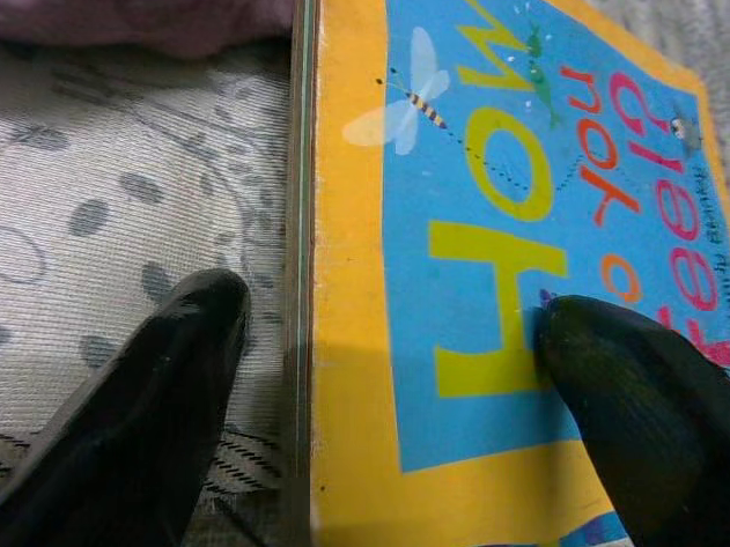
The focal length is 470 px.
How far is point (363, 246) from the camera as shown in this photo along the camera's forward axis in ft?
0.28

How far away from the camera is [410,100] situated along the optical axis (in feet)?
0.33

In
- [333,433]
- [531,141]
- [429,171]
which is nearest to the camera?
[333,433]

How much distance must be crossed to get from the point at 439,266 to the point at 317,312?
1.14 inches

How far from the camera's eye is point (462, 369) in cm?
9.1

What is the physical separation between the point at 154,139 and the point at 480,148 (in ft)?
0.25

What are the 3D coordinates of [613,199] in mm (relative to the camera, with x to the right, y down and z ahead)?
(72, -21, 134)

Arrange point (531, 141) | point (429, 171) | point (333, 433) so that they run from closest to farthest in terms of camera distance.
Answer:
point (333, 433)
point (429, 171)
point (531, 141)

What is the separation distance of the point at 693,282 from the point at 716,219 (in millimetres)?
40

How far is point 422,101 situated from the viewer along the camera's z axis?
0.10 meters

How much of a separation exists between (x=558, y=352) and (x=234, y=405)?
67 millimetres

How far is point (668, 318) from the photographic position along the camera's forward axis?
13.5 centimetres

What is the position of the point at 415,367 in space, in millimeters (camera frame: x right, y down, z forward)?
(9, 17, 86)

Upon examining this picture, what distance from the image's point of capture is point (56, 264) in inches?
3.56

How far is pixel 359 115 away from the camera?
9.3 centimetres

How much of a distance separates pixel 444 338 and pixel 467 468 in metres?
0.02

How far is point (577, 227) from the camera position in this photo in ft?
0.40

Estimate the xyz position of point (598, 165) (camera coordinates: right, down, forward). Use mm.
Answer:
(67, -31, 133)

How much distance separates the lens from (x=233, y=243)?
0.348 ft

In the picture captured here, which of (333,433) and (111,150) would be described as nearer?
(333,433)

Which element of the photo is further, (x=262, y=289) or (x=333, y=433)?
(x=262, y=289)

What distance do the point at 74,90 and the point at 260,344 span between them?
6.7 cm

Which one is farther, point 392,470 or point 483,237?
point 483,237
